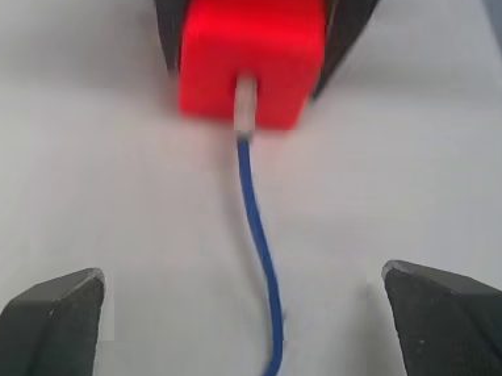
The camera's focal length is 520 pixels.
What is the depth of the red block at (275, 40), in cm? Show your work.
True span ≈ 2.9 cm
Endpoints: (185, 24), (324, 49)
Span in pixels = √((324 − 185)² + (49 − 24)²) = 141 px
Distance from the camera = focal length × true span ÷ span in pixels = 520 × 2.9 ÷ 141 = 10.7 cm
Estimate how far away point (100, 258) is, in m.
0.109
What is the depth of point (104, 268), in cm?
10.8
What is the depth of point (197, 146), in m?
0.124
